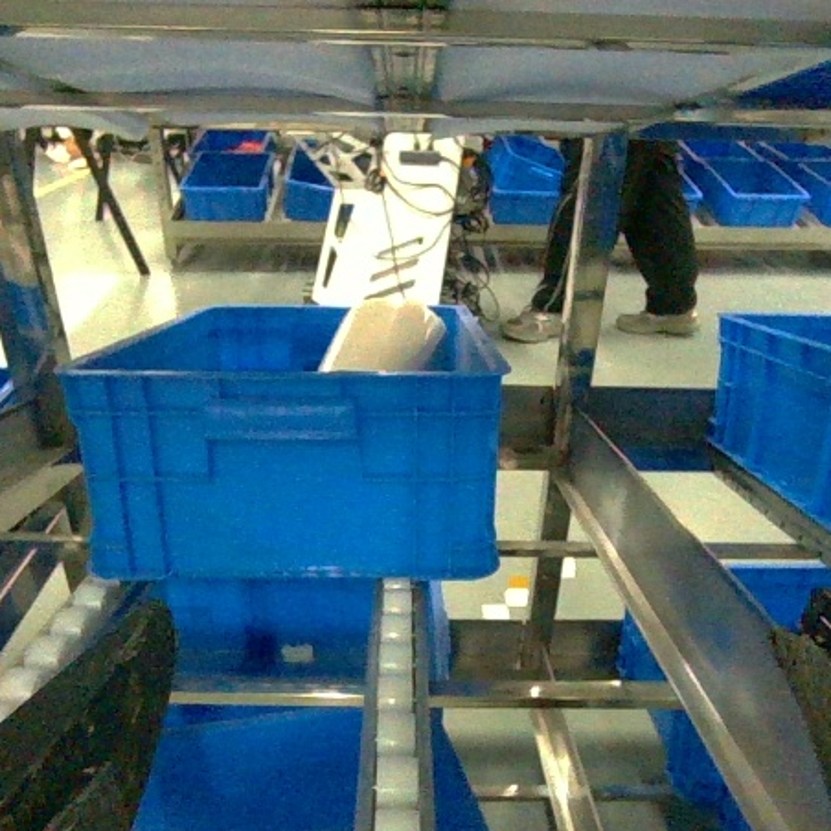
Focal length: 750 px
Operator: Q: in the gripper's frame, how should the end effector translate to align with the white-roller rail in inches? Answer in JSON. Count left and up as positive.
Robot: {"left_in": 1, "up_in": -11}
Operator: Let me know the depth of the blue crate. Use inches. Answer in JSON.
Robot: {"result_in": 21}
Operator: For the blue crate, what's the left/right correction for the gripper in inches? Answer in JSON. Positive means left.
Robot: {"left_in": 4}
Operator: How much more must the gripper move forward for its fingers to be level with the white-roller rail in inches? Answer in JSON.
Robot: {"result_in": 9}
